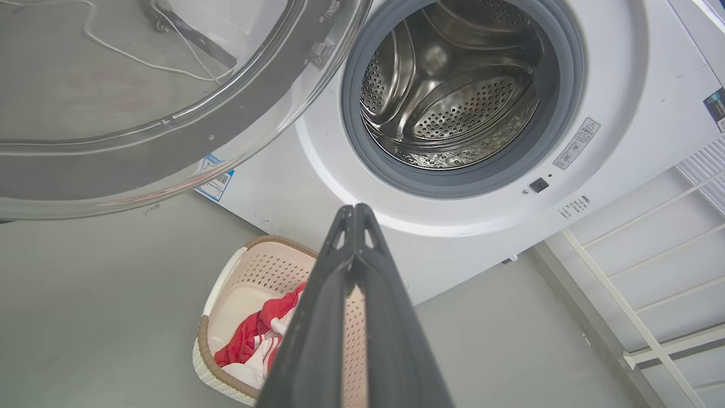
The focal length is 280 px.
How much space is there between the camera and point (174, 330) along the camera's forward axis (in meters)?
0.451

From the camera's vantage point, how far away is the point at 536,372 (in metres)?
0.973

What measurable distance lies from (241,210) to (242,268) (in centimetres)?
15.6

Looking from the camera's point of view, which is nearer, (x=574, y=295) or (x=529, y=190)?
(x=529, y=190)

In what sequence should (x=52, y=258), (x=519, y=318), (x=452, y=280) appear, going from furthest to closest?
(x=519, y=318), (x=452, y=280), (x=52, y=258)

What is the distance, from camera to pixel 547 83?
0.396 metres

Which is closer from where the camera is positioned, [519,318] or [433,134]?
[433,134]

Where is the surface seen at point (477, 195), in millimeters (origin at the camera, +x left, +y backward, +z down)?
(-213, -506, -3)

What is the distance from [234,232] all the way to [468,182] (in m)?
0.500

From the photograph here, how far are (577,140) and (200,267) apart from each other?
0.687 meters

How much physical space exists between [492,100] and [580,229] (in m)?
1.374

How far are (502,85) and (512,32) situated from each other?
0.455ft

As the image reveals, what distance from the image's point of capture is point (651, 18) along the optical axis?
302mm

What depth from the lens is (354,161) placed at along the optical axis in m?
0.507

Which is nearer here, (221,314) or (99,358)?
(99,358)

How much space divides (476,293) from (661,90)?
34.58 inches

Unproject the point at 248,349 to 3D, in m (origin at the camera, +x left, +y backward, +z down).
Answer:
(0.172, -0.427, 0.235)

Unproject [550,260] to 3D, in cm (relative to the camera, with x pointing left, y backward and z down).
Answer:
(-114.1, -165.0, 37.6)

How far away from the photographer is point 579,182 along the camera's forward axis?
44.1 cm

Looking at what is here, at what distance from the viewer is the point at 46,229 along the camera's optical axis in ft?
1.405

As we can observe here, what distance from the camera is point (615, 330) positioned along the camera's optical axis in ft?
5.216

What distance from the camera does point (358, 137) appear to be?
0.480m

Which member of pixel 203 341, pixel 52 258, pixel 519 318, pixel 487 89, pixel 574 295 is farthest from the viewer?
pixel 574 295
